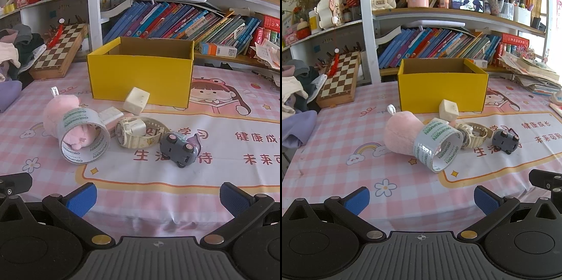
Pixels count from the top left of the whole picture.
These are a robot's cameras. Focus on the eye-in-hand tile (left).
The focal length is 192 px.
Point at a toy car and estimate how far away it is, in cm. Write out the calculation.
Position in the image: (180, 148)
Edges: (159, 147), (200, 152)
Size in pixels = √((200 - 159)² + (152 - 147)²) = 41 px
Physical size ≈ 6.5 cm
Distance from the camera = focal length × physical size / size in pixels = 192 × 6.5 / 41 = 30.4 cm
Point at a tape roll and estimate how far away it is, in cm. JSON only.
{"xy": [84, 138], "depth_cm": 30.3}
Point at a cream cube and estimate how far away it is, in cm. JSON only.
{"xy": [136, 100], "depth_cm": 39.5}
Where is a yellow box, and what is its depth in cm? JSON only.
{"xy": [140, 81], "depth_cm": 40.8}
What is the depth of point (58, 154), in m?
0.317
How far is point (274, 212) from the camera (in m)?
0.074
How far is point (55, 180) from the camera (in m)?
0.274
